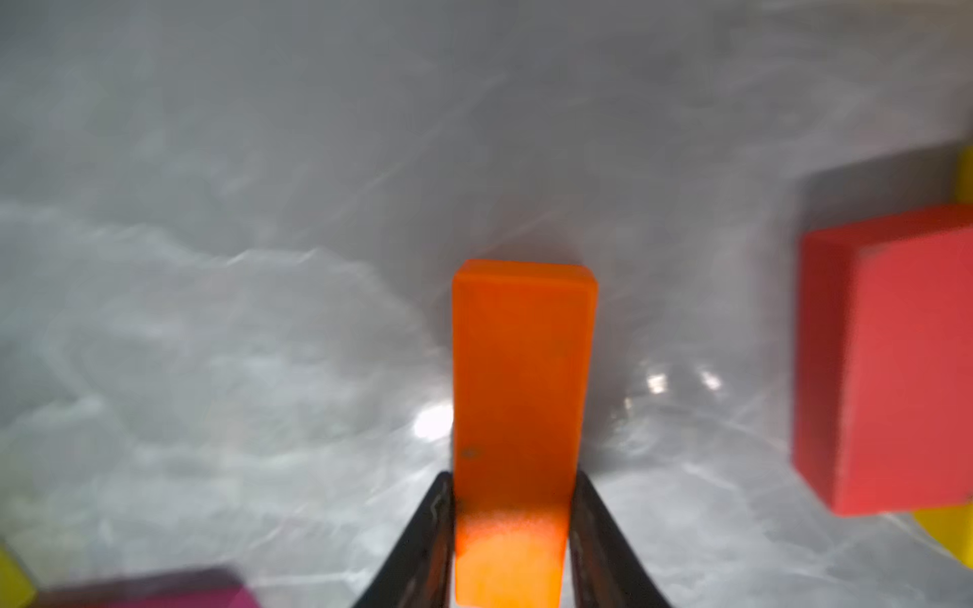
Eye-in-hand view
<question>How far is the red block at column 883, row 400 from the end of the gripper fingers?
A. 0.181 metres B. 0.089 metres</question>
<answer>B</answer>
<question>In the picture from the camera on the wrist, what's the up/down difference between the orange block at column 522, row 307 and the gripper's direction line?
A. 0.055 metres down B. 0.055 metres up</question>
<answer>B</answer>
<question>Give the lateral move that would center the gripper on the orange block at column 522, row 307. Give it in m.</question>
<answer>0.005 metres right.</answer>
